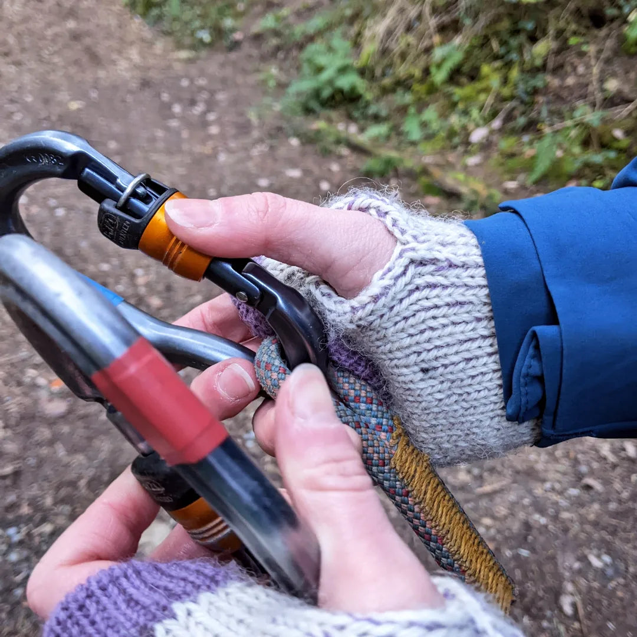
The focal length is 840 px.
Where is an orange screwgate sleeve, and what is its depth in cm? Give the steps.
Pixel: (172, 247)
Endpoints: (150, 220), (200, 280)
Apparent size = sqrt((200 - 150)^2 + (280 - 220)^2) = 78 px
Physical size: about 2.3 cm
Distance from the camera = focal length * physical size / apparent size = 840 * 2.3 / 78 = 24.8 cm
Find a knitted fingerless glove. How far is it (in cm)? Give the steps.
Pixel: (422, 333)
Endpoints: (345, 196), (491, 455)
Apparent size = sqrt((491 - 345)^2 + (455 - 196)^2) = 297 px
Physical size: about 9.7 cm
Distance from the camera = focal length * physical size / apparent size = 840 * 9.7 / 297 = 27.4 cm
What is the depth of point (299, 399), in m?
0.219
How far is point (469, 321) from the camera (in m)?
0.273
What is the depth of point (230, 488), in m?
0.189
